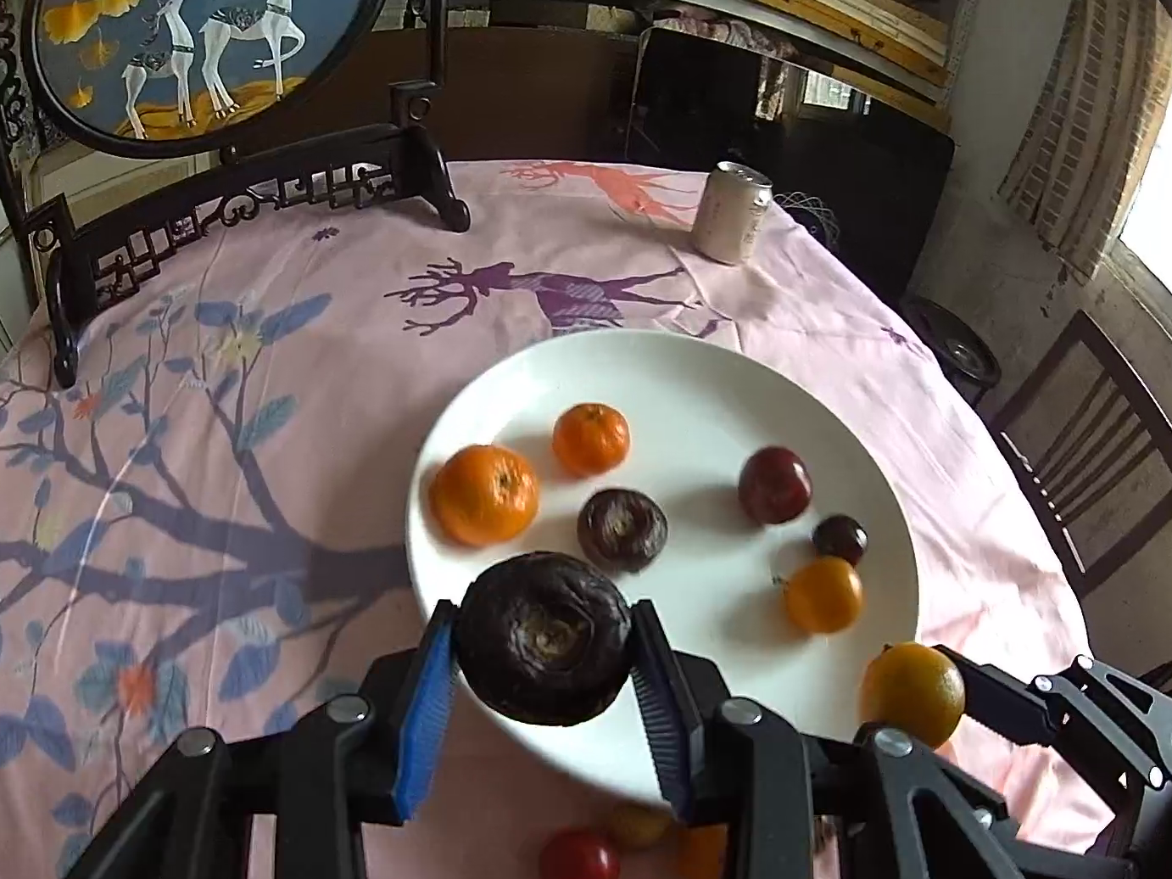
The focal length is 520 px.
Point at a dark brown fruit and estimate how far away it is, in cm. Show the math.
Position in the image: (539, 631)
Edges: (453, 637), (626, 640)
Apparent size = sqrt((626 - 453)^2 + (640 - 637)^2) = 173 px
Real size ≈ 3.8 cm
Distance = focal length * real size / apparent size = 520 * 3.8 / 173 = 11.4 cm
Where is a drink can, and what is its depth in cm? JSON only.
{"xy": [737, 195], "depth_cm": 39.2}
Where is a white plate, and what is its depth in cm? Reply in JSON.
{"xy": [700, 405], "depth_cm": 29.9}
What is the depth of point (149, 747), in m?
0.158
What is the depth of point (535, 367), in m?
0.277
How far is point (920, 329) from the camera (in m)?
1.028
